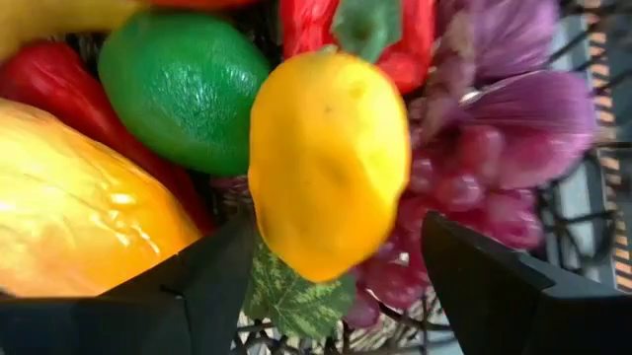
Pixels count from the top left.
Query: To crop this photo so the grapes at (x=464, y=177) stays in but the yellow lemon-like fruit at (x=326, y=162) is cut off, which side should I trim from, left or right?
A) left B) right
Result: A
Query: Does nudging the grapes at (x=464, y=177) toward the right edge of the picture mean closing in on the yellow lemon-like fruit at (x=326, y=162) sideways?
A) yes B) no
Result: B
